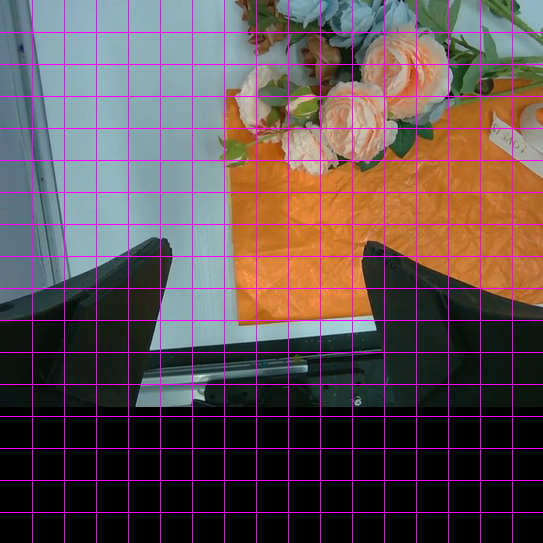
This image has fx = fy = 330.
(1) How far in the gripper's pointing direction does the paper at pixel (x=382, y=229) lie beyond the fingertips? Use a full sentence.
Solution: To be level with the paper at pixel (x=382, y=229), the gripper must still advance 0.149m.
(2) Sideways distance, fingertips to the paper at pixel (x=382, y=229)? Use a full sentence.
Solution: The sideways correction needed to align the end effector with the paper at pixel (x=382, y=229) is 0.135m to the right.
